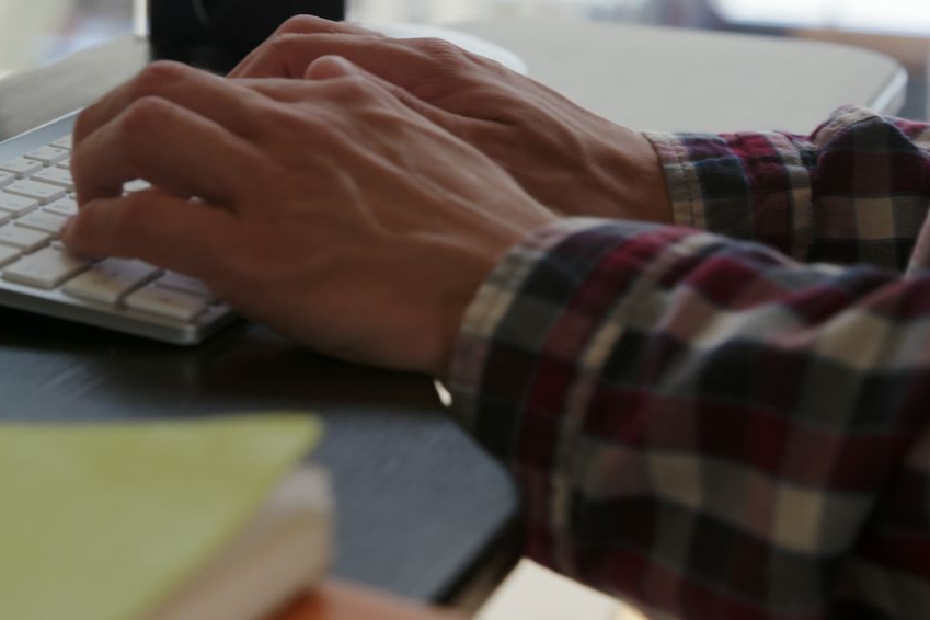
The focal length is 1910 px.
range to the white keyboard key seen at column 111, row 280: 37.3 cm
